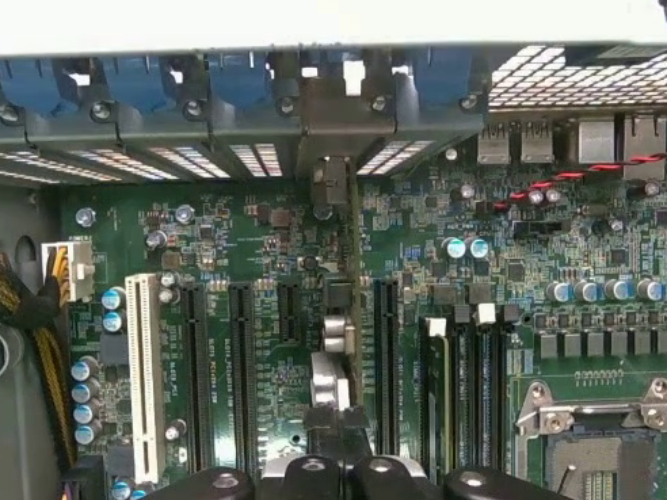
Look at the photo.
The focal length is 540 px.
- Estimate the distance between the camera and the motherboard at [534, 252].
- 0.234 metres
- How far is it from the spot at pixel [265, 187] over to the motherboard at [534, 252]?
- 0.120 metres
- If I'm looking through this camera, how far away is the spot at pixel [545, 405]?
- 0.236 metres
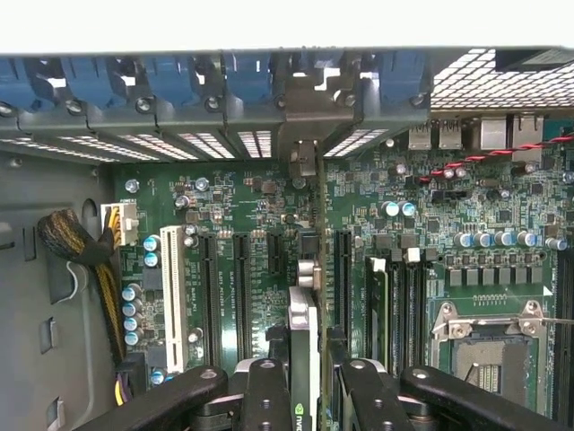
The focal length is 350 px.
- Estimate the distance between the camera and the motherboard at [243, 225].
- 0.216 metres
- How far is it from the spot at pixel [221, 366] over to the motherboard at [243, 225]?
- 0.090 metres
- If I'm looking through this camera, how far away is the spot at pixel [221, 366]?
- 0.220 metres
